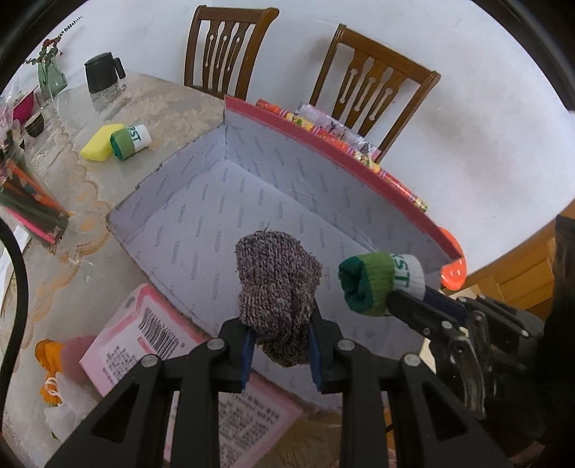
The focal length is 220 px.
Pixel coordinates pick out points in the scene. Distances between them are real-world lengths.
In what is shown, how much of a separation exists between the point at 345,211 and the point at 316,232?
0.125 ft

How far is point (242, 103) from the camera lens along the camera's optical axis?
17.8cm

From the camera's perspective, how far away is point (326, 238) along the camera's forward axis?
9.09 inches

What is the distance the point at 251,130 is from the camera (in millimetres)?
204

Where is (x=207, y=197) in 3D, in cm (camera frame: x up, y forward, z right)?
(5.3, 23.0, -7.7)

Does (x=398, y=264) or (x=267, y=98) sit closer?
(x=398, y=264)

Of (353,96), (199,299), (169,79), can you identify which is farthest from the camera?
(169,79)

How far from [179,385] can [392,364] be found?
0.262 ft

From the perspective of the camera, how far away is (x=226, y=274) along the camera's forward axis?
0.642 ft

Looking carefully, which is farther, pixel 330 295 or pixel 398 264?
pixel 330 295

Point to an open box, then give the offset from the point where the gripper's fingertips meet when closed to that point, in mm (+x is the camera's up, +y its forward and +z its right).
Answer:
(357, 167), offset (100, 36, 66)

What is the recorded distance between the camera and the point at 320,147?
0.174 meters

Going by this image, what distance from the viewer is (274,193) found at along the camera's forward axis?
24.7cm

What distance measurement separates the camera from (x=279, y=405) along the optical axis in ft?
0.358

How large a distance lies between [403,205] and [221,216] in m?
0.174

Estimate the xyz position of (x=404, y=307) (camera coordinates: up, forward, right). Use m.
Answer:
(-0.039, 0.121, 0.081)

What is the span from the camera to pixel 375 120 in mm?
669

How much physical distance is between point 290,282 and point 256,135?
16.8 centimetres
